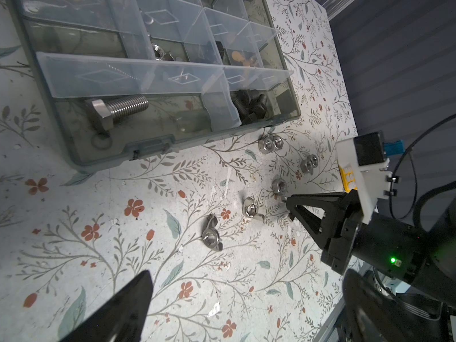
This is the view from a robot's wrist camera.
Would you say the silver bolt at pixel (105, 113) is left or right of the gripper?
It's left for the silver bolt at pixel (105, 113).
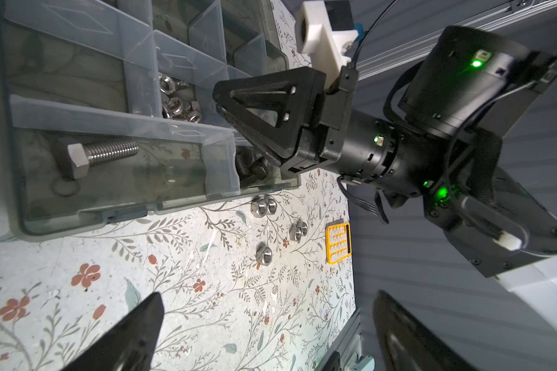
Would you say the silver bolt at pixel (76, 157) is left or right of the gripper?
It's left for the silver bolt at pixel (76, 157).
